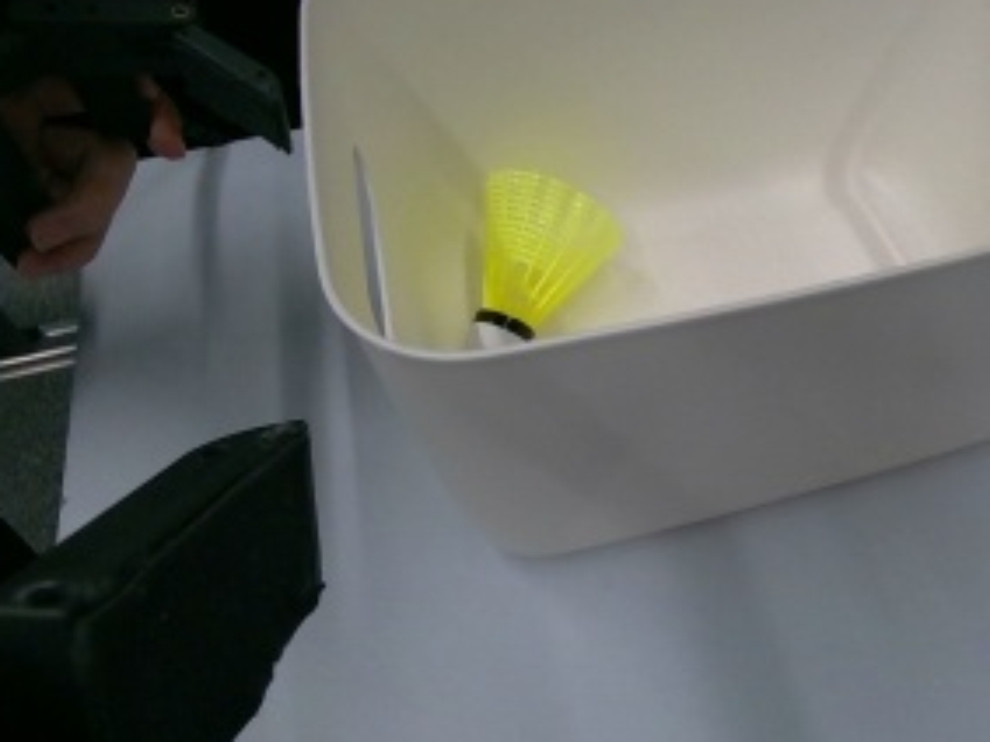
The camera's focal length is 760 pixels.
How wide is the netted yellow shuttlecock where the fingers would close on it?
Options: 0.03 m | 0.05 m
0.05 m
